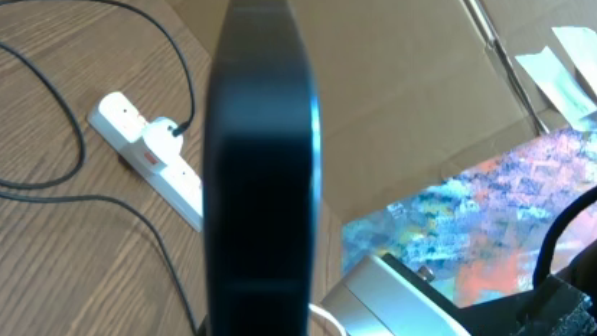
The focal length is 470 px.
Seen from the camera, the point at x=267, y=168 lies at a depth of 4.6 centimeters.
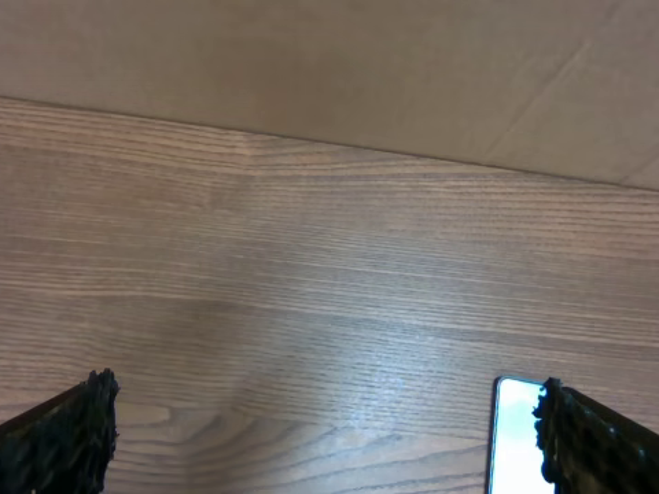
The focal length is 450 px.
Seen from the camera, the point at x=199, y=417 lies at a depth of 35.6 centimeters.
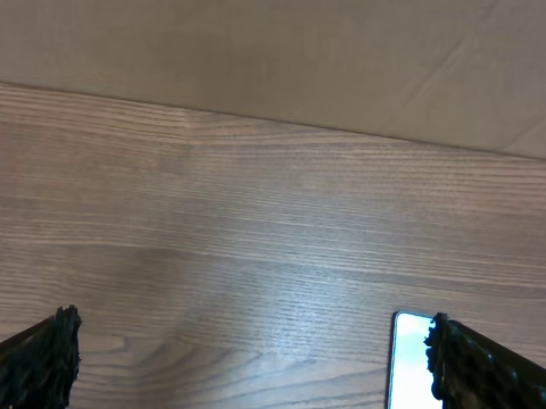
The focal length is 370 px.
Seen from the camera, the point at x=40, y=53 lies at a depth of 35.9 centimeters.
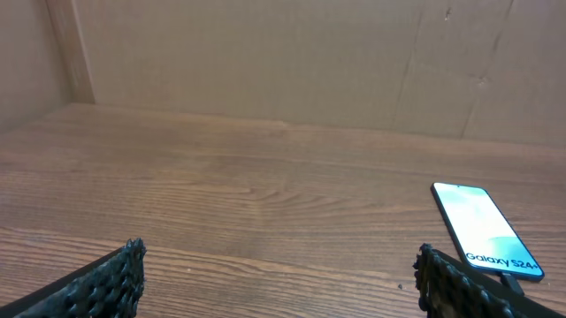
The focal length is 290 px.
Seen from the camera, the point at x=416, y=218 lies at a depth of 36.8 centimeters.
